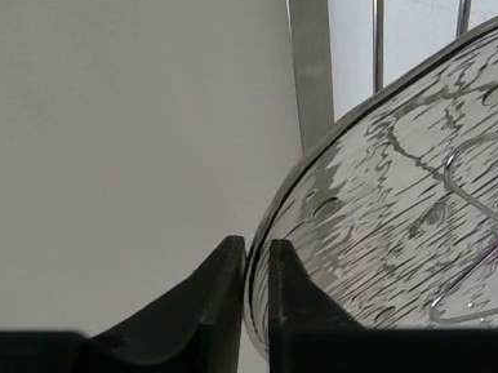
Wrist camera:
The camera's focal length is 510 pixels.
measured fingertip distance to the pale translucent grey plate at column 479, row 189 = 81 millimetres
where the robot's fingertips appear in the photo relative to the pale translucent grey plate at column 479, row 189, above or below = below
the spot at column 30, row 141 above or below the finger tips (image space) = above
